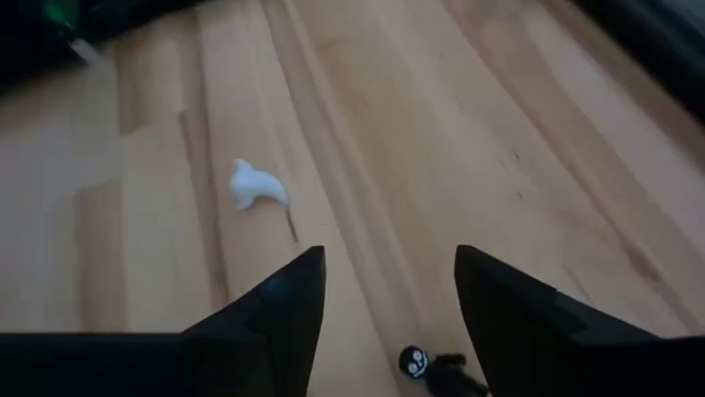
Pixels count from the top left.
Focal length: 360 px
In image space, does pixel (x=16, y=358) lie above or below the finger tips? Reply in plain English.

In the picture, pixel (x=16, y=358) is below the finger tips.

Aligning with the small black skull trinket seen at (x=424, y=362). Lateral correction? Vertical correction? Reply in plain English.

0.7 inches right and 2.2 inches down in the gripper frame.

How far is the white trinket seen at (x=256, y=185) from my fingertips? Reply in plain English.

About 4.4 inches.

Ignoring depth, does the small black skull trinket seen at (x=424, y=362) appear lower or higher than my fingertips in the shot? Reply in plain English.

In the shot, the small black skull trinket seen at (x=424, y=362) appears lower than the fingertips.

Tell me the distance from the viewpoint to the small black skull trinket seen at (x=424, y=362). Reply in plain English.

I'd estimate 5.6 inches.

